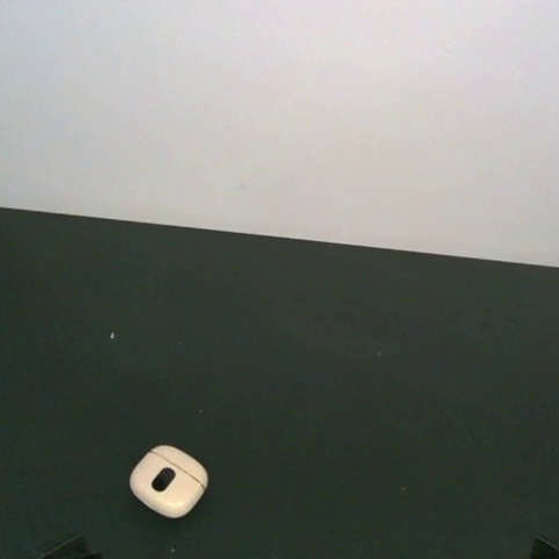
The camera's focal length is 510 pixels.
Prompt: Planning a pinch grasp: is the cream charging case seen at <167, 482> narrower than the 3 inches finger gap?
Options: No | Yes
Response: Yes

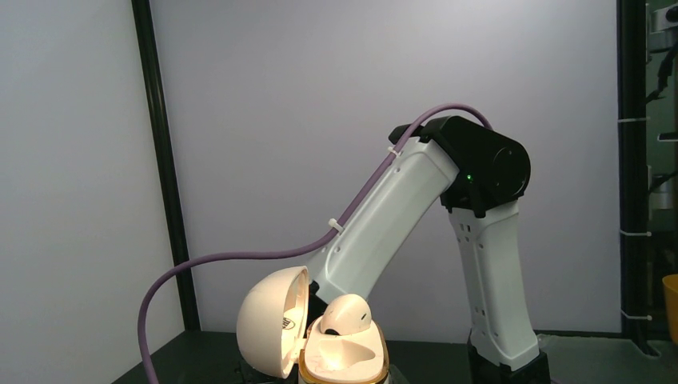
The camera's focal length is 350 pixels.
Prompt: Planning a pinch grasp: is the cream earbud seen at <347, 318> narrower than the 0.8 inches finger gap?
Options: No | Yes
Response: No

